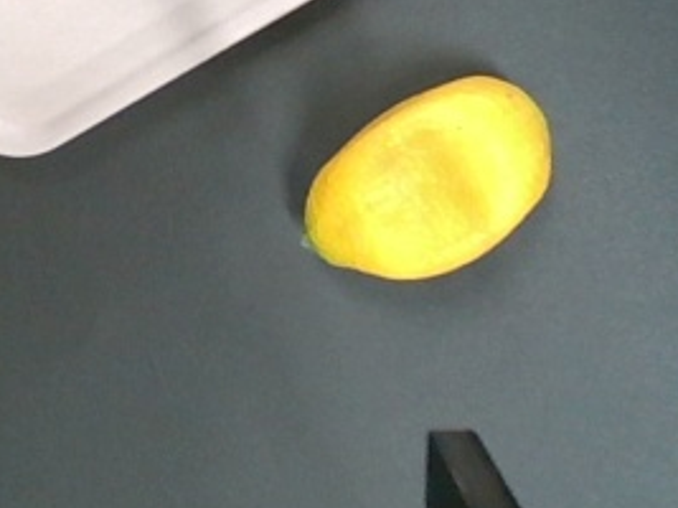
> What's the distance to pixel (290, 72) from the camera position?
Close to 34.8cm.
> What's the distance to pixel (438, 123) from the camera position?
Close to 30.8cm.
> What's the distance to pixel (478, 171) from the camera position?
Close to 30.9cm.
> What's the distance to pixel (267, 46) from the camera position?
Close to 34.6cm.
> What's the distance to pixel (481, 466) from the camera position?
Close to 13.5cm.
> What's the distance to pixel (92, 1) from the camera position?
Close to 34.5cm.
